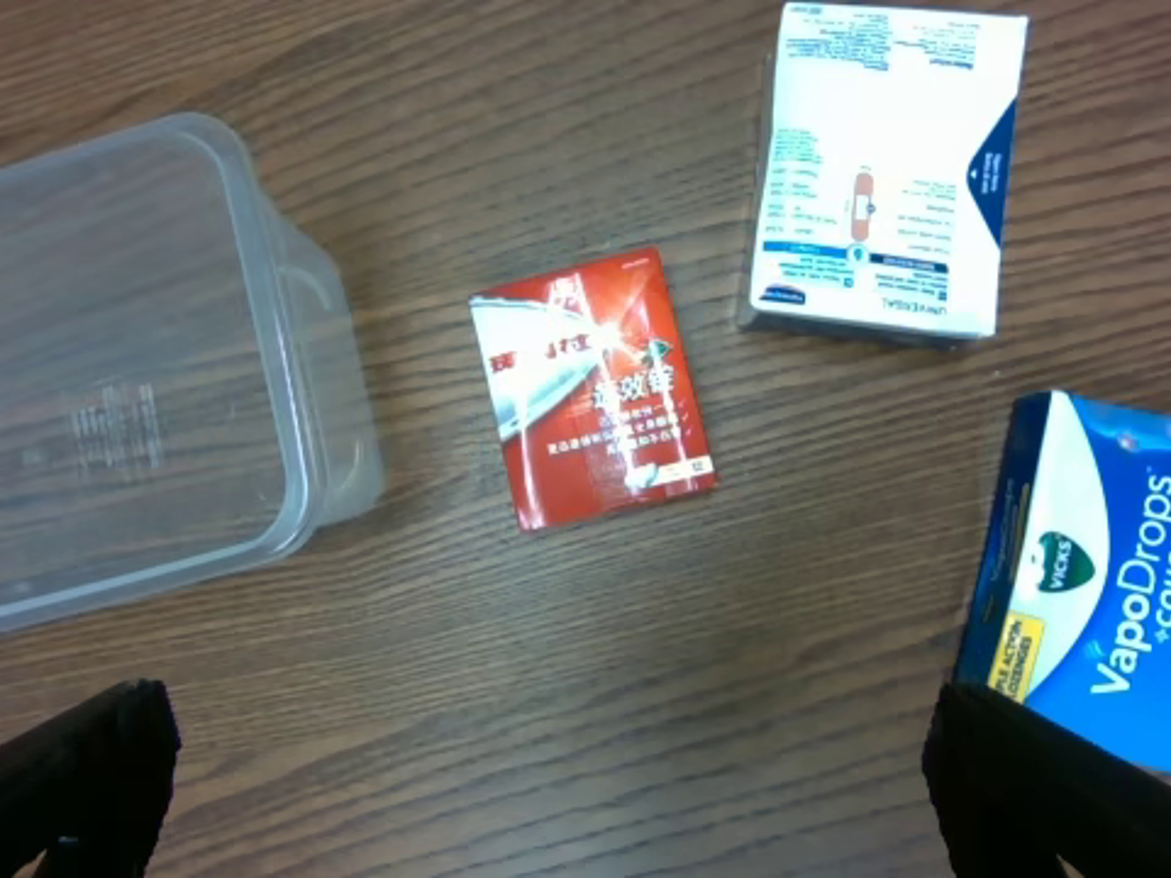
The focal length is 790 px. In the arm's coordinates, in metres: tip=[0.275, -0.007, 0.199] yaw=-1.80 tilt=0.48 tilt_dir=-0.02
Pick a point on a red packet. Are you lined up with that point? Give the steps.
Red packet: at (591, 386)
Spot straight below the gripper: (600, 551)
Error right in the image ~ -0.003 m
Error up in the image ~ 0.060 m
Image right, in the arm's axes = (cos(yaw), sin(yaw)) = (cos(-1.80), sin(-1.80)) = (-0.227, -0.974)
Image up, in the arm's axes = (-sin(yaw), cos(yaw)) = (0.974, -0.227)
Move = error right * image right + error up * image up = -0.003 * (-0.227, -0.974) + 0.060 * (0.974, -0.227) = (0.059, -0.011) m
Goal = tip + move = (0.275, -0.007) + (0.059, -0.011) = (0.334, -0.018) m
Length of the move = sqrt(0.059**2 + (-0.011)**2) = 0.060 m
Lined up (within 0.02 m)? 0.060 >= 0.02, so no
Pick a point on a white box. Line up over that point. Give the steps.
White box: at (884, 171)
Spot straight below the gripper: (600, 551)
Error right in the image ~ 0.095 m
Error up in the image ~ 0.131 m
Image right, in the arm's axes = (cos(yaw), sin(yaw)) = (cos(-1.80), sin(-1.80)) = (-0.227, -0.974)
Image up, in the arm's axes = (-sin(yaw), cos(yaw)) = (0.974, -0.227)
Move = error right * image right + error up * image up = 0.095 * (-0.227, -0.974) + 0.131 * (0.974, -0.227) = (0.106, -0.122) m
Goal = tip + move = (0.275, -0.007) + (0.106, -0.122) = (0.381, -0.129) m
Length of the move = sqrt(0.106**2 + (-0.122)**2) = 0.162 m
Lined up before moving (within 0.02 m)? 0.162 >= 0.02, so no
